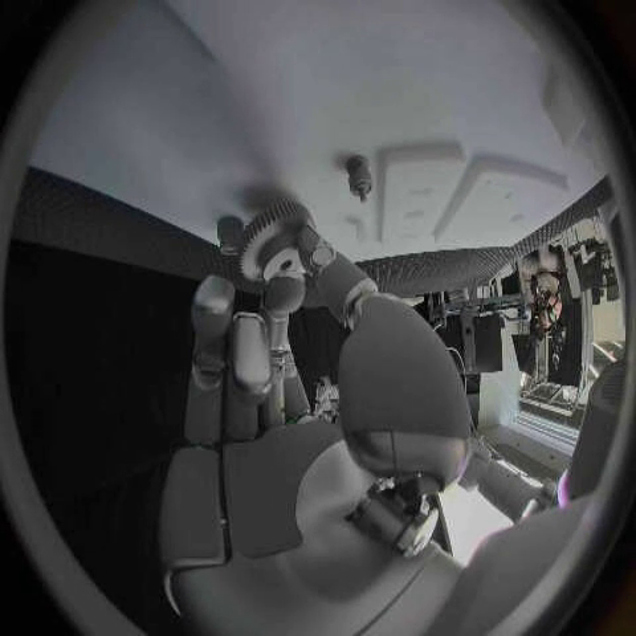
Query: Depth comparison between the spot at x=420, y=284 and the spot at x=445, y=253: which is farther?
Result: The spot at x=420, y=284 is further away.
Query: Estimate the distance from the camera to the spot at x=357, y=119.
Result: It's 62 mm away.
Query: Which lies at the greater depth: the spot at x=273, y=127 or the spot at x=318, y=170?
Result: Looks like the spot at x=318, y=170.
